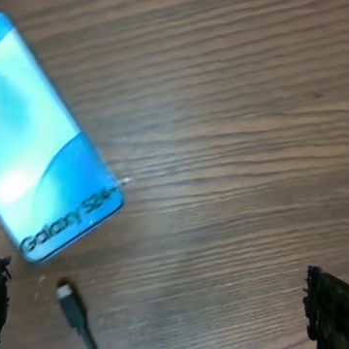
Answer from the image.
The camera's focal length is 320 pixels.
Input: Please tell me the depth of the phone at (9, 136) as seen from the camera. I need it in meters.
Output: About 0.198 meters
Input: What is the distance between the camera and the point at (150, 145)? I need it in meters.
Output: About 0.224 meters
Input: The point at (184, 158) — depth? I need it in meters.
Output: About 0.228 meters
